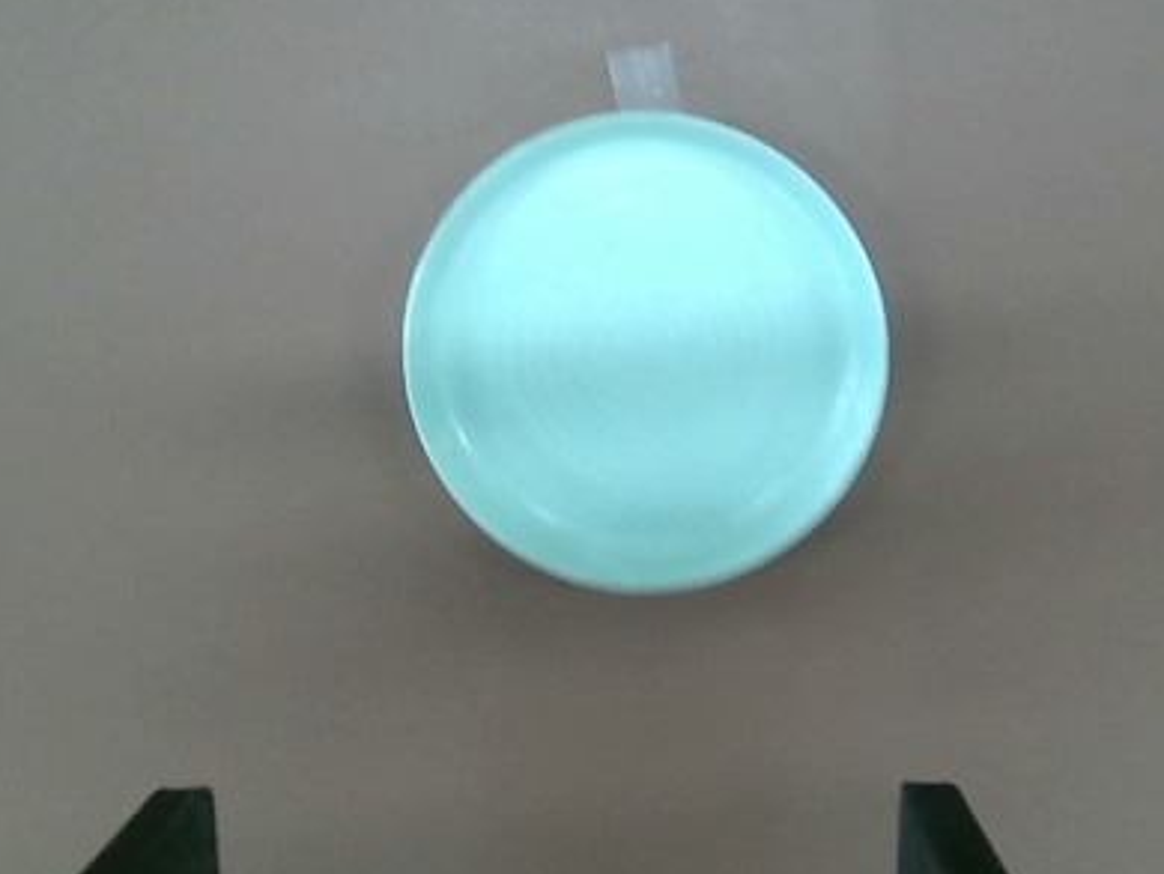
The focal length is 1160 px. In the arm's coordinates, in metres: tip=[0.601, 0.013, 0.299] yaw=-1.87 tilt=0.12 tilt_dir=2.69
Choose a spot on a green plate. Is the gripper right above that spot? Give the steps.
Green plate: pixel (643, 329)
Where the gripper would land: (617, 381)
Error right in the image: about 0.011 m
Error up in the image: about 0.020 m
Image right, in the arm's axes = (cos(yaw), sin(yaw)) = (cos(-1.87), sin(-1.87)) = (-0.295, -0.956)
Image up, in the arm's axes = (-sin(yaw), cos(yaw)) = (0.956, -0.295)
Move = error right * image right + error up * image up = 0.011 * (-0.295, -0.956) + 0.020 * (0.956, -0.295) = (0.016, -0.016) m
Target = tip + move = (0.601, 0.013) + (0.016, -0.016) = (0.617, -0.003) m
Distance to move = sqrt(0.016^2 + (-0.016)^2) = 0.023 m
Lined up (within 0.02 m)? 0.023 >= 0.02, so no
